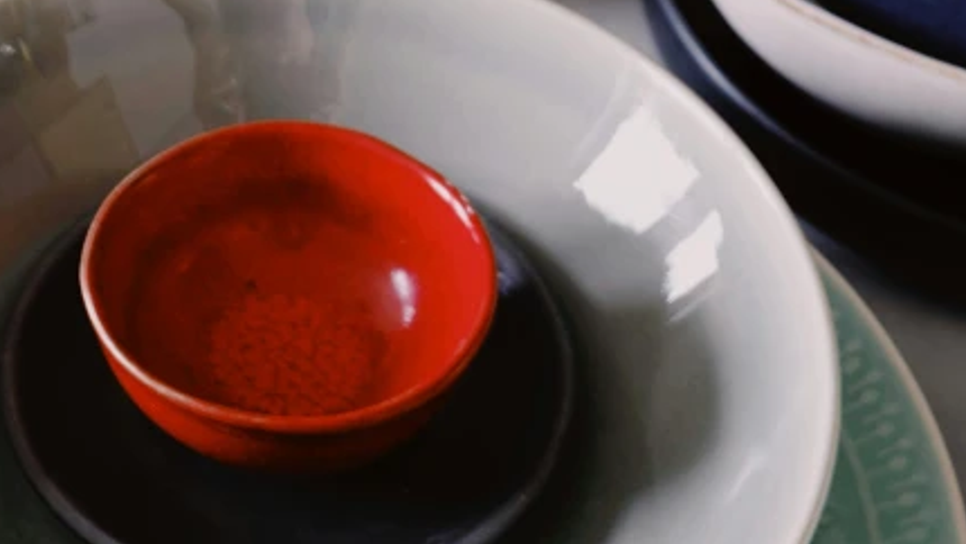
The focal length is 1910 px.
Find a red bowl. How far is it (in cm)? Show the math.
Location: (286, 293)
Endpoints: (79, 279), (493, 306)
Apparent size = sqrt((493 - 79)^2 + (306 - 279)^2) = 415 px
Actual size ≈ 9.4 cm
Depth = focal length * actual size / apparent size = 1910 * 9.4 / 415 = 43.3 cm
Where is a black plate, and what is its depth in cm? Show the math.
Location: (286, 511)
Endpoints: (21, 457), (551, 461)
Apparent size = sqrt((551 - 21)^2 + (461 - 457)^2) = 530 px
Actual size ≈ 11.0 cm
Depth = focal length * actual size / apparent size = 1910 * 11.0 / 530 = 39.6 cm
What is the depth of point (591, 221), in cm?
43.2
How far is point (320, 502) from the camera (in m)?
0.394
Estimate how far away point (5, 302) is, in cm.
42.6
